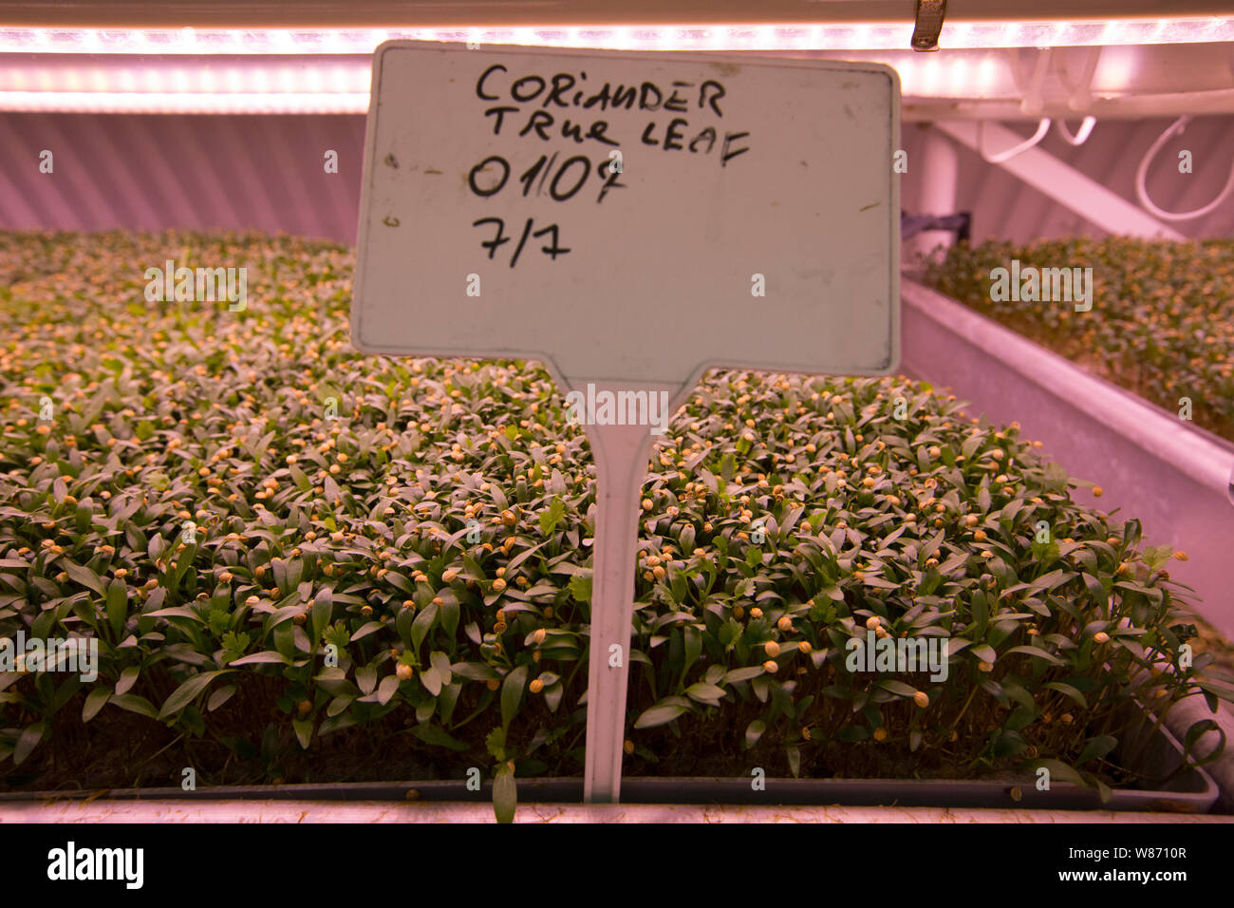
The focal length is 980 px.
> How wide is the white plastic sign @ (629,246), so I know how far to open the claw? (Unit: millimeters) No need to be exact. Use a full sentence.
The white plastic sign @ (629,246) has a width of 105 mm.
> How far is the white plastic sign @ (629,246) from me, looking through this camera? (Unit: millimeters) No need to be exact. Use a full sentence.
The camera sees the white plastic sign @ (629,246) at a depth of 191 mm.
